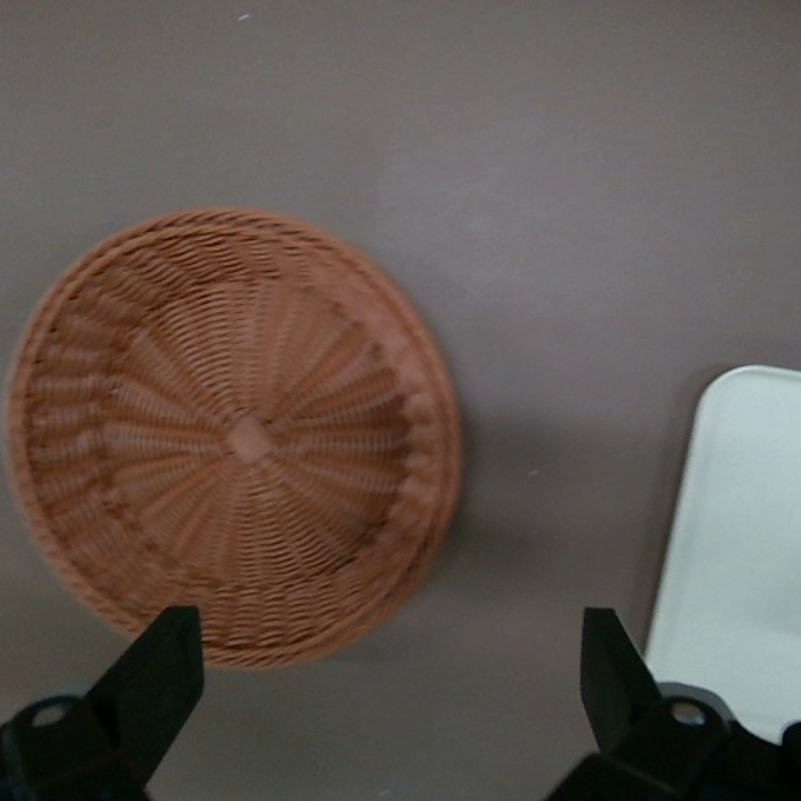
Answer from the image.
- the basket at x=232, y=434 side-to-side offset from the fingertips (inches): 5 left
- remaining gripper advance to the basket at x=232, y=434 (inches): 11
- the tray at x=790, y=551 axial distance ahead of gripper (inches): 10
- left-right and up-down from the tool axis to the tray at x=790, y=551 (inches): 10 right, then 4 down
